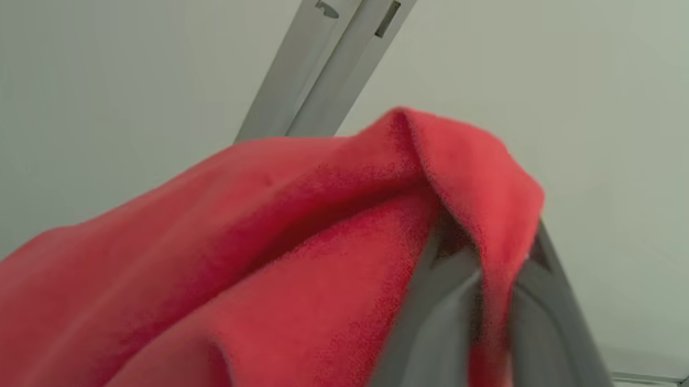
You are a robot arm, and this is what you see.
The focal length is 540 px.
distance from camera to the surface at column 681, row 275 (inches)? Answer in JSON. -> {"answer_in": 30.7}
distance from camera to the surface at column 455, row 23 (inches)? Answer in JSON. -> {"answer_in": 18.5}
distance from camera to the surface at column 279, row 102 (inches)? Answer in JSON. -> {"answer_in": 20.0}
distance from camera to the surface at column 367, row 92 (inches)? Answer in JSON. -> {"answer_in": 20.1}
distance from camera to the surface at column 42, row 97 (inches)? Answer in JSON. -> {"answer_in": 18.9}
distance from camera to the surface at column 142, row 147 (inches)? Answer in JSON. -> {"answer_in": 20.5}
